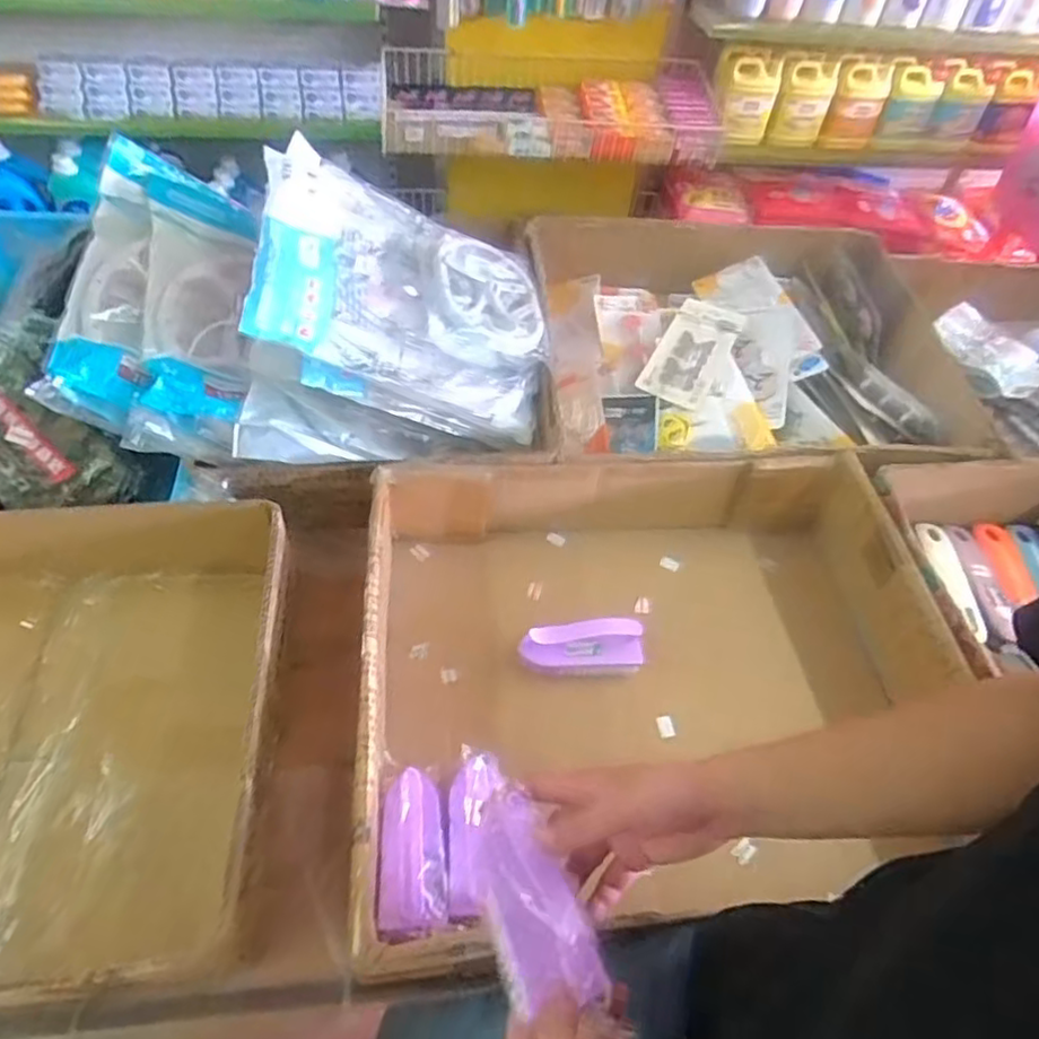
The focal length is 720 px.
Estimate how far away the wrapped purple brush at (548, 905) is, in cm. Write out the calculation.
Opposite edges: (514, 786), (579, 1005)
Real size across the line of sight ≈ 15.2 cm
Size in pixels = √((579 − 514)² + (1005 − 786)²) = 228 px
Distance = focal length × real size ÷ size in pixels = 720 × 15.2 ÷ 228 = 48.0 cm
